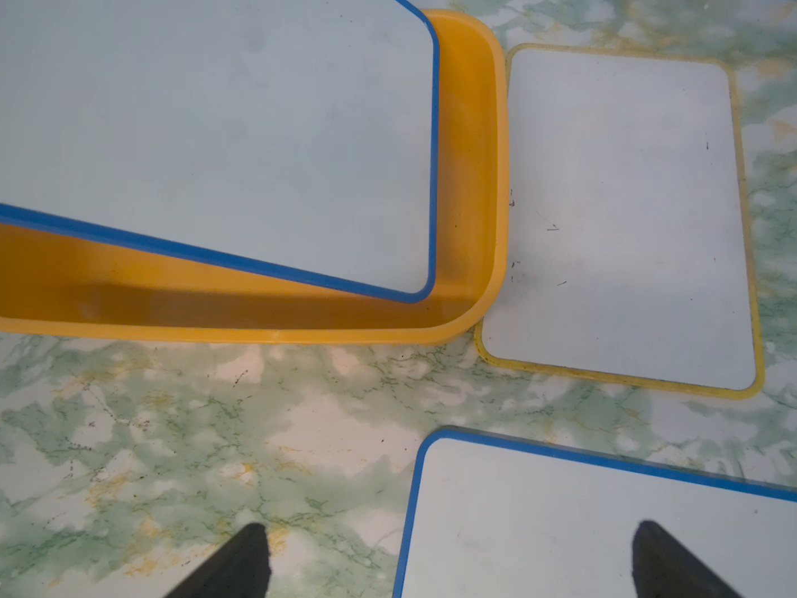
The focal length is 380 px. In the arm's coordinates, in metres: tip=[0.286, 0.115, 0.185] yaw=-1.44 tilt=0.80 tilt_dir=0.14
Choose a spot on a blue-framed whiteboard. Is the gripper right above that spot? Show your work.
Blue-framed whiteboard: at (226, 134)
Going straight down, the gripper lands at: (438, 501)
Error right in the image ≈ -0.118 m
Error up in the image ≈ 0.182 m
Image right, in the arm's axes = (cos(yaw), sin(yaw)) = (cos(-1.44), sin(-1.44)) = (0.130, -0.991)
Image up, in the arm's axes = (-sin(yaw), cos(yaw)) = (0.991, 0.130)
Move = error right × image right + error up × image up = -0.118 × (0.130, -0.991) + 0.182 × (0.991, 0.130) = (0.165, 0.141) m
New position = tip + move = (0.286, 0.115) + (0.165, 0.141) = (0.451, 0.256) m
Length of the move = √(0.165² + 0.141²) = 0.217 m
Lined up (within 0.02 m)? 0.217 ≥ 0.02, so no
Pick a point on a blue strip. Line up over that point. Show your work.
Blue strip: at (544, 450)
Going straight down, the gripper lands at: (438, 501)
Error right in the image ≈ 0.075 m
Error up in the image ≈ 0.032 m
Image right, in the arm's axes = (cos(yaw), sin(yaw)) = (cos(-1.44), sin(-1.44)) = (0.130, -0.991)
Image up, in the arm's axes = (-sin(yaw), cos(yaw)) = (0.991, 0.130)
Move = error right × image right + error up × image up = 0.075 × (0.130, -0.991) + 0.032 × (0.991, 0.130) = (0.041, -0.070) m
New position = tip + move = (0.286, 0.115) + (0.041, -0.070) = (0.327, 0.045) m
Length of the move = √(0.041² + (-0.070)²) = 0.081 m
Lined up to begin with (within 0.02 m)? 0.081 ≥ 0.02, so no
